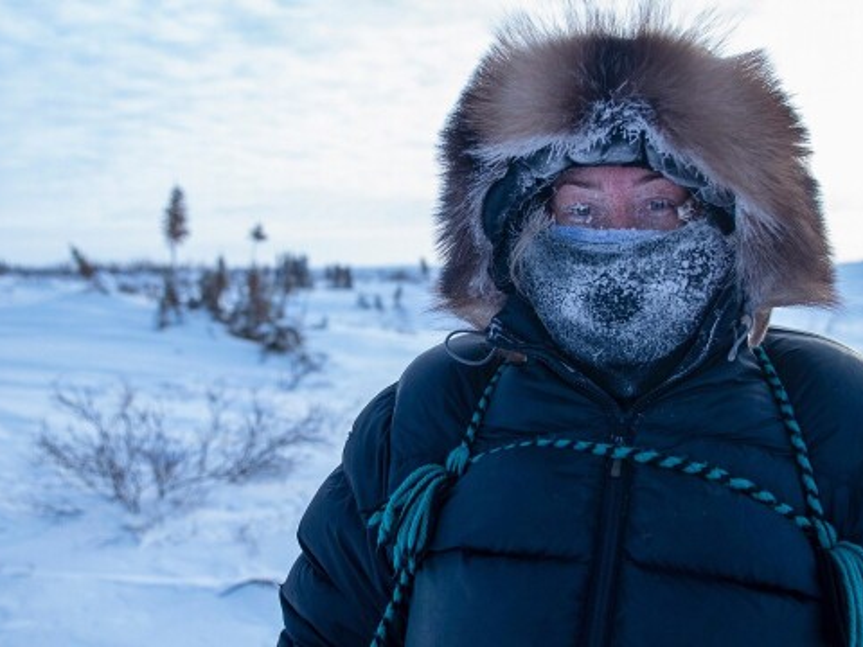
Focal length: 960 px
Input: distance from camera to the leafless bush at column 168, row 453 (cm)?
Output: Approximately 307.8 cm.
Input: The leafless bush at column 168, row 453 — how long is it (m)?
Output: Around 0.950 m, longest side.
